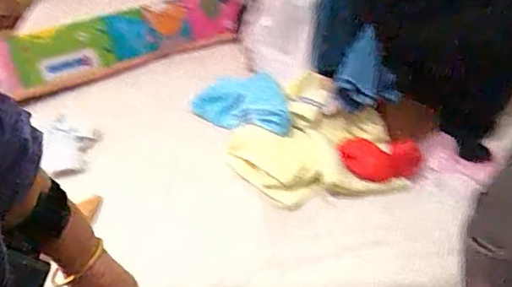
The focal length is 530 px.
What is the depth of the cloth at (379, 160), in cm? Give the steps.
Opposite edges: (339, 156), (422, 159)
True size: about 15.8 cm
Apparent size = sqrt((422 - 339)^2 + (159 - 156)^2) = 83 px
Distance = focal length * true size / apparent size = 530 * 15.8 / 83 = 100.9 cm
